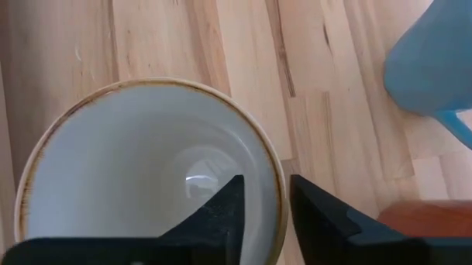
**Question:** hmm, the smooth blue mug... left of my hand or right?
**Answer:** Right for the smooth blue mug.

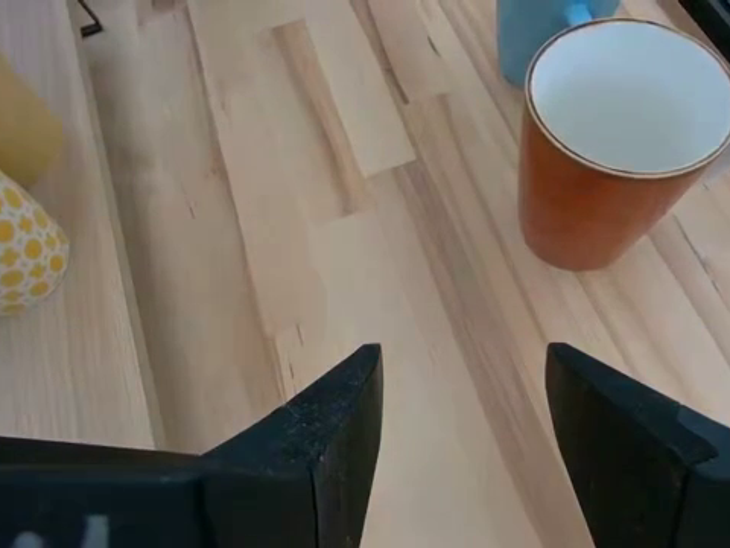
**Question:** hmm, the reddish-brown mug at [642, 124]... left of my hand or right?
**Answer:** Right for the reddish-brown mug at [642, 124].

